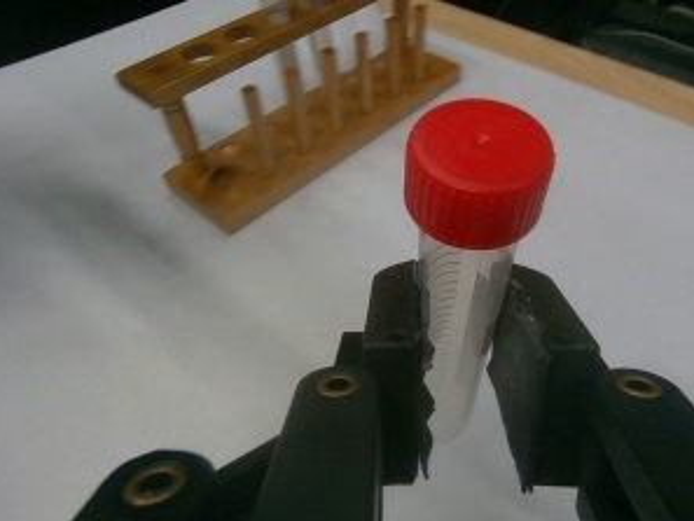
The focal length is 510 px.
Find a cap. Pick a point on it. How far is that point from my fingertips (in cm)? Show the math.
Where the fingertips would meet: at (448, 309), depth ~ 11.2 cm
Cap: at (480, 150), depth ~ 6.1 cm
Forward = object depth - fingertip depth = 6.1 - 11.2 = -5.1 cm
Right of the fingertips ~ 0.0 cm
Down from the fingertips ~ -2.2 cm
Straight-line distance = sqrt(forward**2 + right**2 + down**2) = sqrt((-5.1)**2 + 0.0**2 + (-2.2)**2) = 5.6 cm
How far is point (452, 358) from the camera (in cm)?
9.2
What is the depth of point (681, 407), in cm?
6.6
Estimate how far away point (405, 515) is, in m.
0.208
